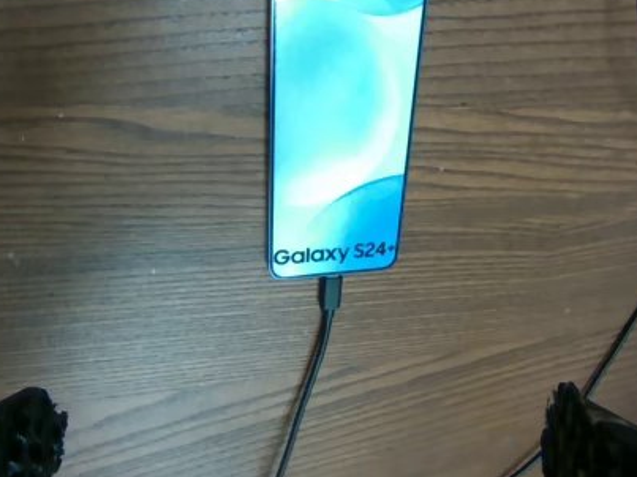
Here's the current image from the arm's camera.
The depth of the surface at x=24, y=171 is 228 mm.
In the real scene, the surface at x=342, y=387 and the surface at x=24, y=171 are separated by 224 mm, point to point.
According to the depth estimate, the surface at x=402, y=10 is 241 mm from the camera.
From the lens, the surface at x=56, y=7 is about 207 mm away.
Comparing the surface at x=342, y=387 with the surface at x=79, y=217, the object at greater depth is the surface at x=342, y=387.
